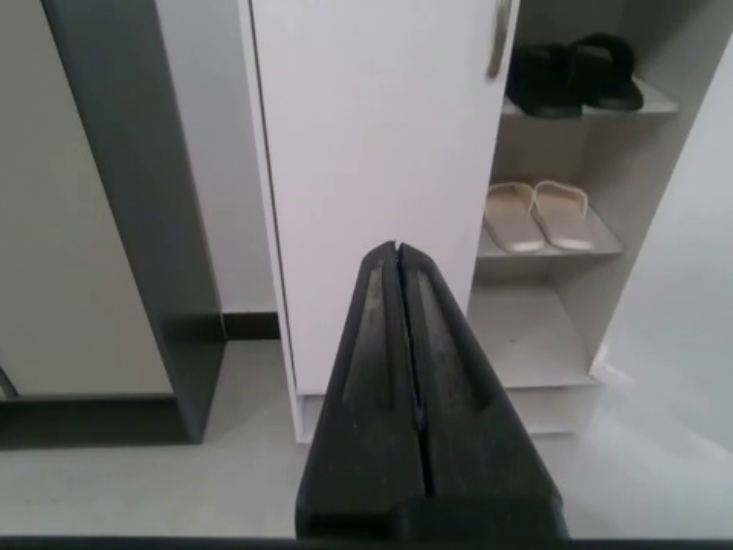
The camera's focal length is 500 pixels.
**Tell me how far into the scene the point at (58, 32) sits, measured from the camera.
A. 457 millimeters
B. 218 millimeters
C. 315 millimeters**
A. 457 millimeters

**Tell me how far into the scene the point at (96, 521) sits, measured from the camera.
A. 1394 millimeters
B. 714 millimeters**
B. 714 millimeters

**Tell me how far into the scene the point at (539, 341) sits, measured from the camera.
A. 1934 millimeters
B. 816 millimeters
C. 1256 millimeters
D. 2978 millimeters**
B. 816 millimeters

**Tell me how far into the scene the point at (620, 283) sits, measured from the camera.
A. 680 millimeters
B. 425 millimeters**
A. 680 millimeters

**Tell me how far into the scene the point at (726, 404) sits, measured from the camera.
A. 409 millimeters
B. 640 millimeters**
B. 640 millimeters

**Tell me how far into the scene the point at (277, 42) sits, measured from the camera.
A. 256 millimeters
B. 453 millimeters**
B. 453 millimeters

